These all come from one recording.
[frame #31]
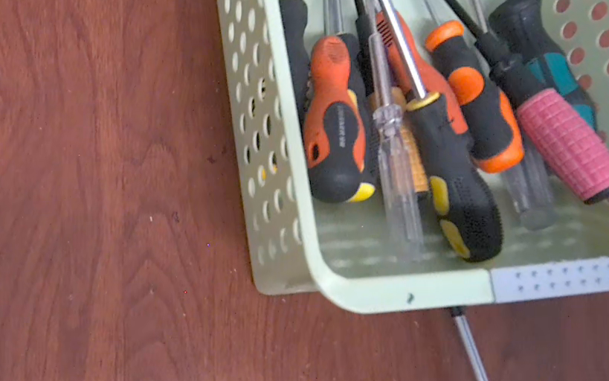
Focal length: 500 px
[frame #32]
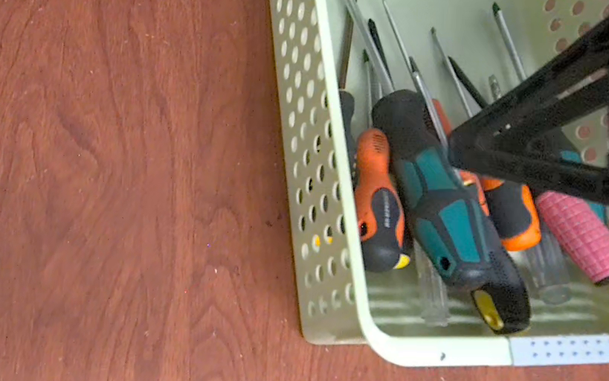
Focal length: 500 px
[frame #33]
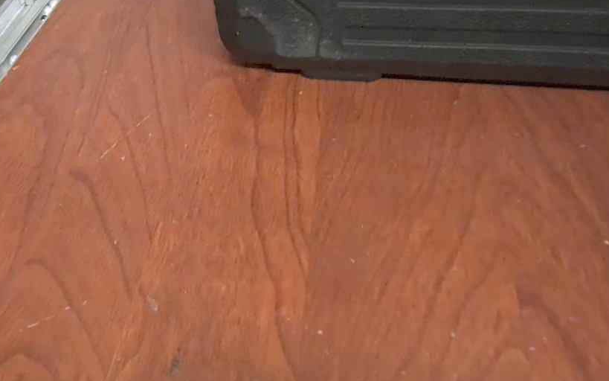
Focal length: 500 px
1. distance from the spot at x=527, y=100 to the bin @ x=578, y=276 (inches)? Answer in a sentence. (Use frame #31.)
From the spot at x=527, y=100 to the bin @ x=578, y=276 it is 4.6 inches.
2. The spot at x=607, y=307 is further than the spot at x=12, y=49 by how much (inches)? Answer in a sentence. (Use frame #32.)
The distance from the camera to the spot at x=607, y=307 minus the distance to the spot at x=12, y=49 comes out to 3.3 inches.
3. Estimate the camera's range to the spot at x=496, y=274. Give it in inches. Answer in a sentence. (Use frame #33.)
Relative to the camera, the spot at x=496, y=274 sits at a depth of 8.5 inches.
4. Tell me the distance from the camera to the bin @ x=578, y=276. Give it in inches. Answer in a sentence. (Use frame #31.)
Seen from the camera, the bin @ x=578, y=276 lies at a depth of 8.1 inches.
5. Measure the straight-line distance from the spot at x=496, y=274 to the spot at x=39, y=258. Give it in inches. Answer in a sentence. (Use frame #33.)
The real-world distance between the spot at x=496, y=274 and the spot at x=39, y=258 is approximately 7.2 inches.
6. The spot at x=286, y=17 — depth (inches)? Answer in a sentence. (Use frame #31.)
The camera is separated from the spot at x=286, y=17 by 10.6 inches.
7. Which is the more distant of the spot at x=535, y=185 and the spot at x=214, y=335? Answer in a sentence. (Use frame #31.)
Of the spot at x=535, y=185 and the spot at x=214, y=335, the one farther from the camera is the spot at x=535, y=185.
